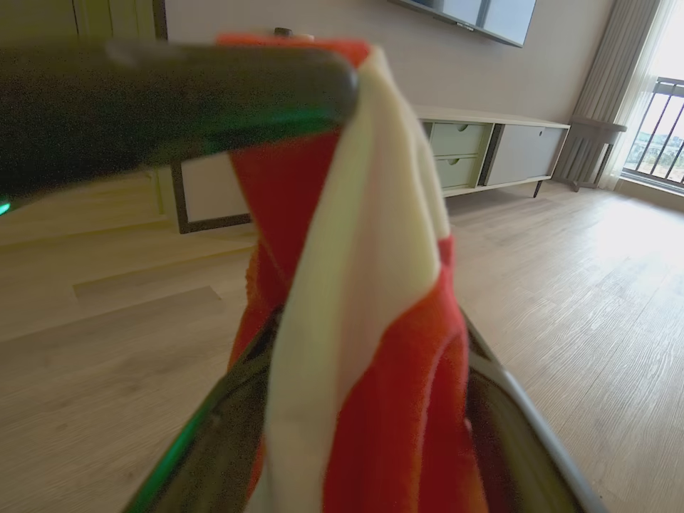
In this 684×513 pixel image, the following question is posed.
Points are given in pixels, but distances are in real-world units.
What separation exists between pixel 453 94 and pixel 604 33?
1826 millimetres

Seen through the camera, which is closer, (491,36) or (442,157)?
(442,157)

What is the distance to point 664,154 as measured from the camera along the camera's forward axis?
276.2cm

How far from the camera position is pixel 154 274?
1.125 meters

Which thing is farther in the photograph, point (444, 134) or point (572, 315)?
point (444, 134)

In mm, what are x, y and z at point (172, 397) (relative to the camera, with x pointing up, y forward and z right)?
(-284, 727, -342)

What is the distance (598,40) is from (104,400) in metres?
3.709

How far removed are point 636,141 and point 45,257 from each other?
404.4 centimetres

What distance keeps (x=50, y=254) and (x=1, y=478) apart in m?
0.797

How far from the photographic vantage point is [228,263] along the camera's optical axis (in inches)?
48.13

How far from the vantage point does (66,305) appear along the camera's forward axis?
3.143 ft

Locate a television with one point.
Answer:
(478, 9)

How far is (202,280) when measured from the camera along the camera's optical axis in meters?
1.120

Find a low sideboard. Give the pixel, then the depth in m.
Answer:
(499,152), 1.824 m

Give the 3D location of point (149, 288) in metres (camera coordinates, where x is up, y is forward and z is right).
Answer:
(-0.093, 1.061, -0.562)

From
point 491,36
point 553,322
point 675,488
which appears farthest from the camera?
point 491,36

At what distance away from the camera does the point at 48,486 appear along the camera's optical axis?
1.843 ft

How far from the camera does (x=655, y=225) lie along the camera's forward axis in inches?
86.06

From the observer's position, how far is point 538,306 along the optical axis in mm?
1165
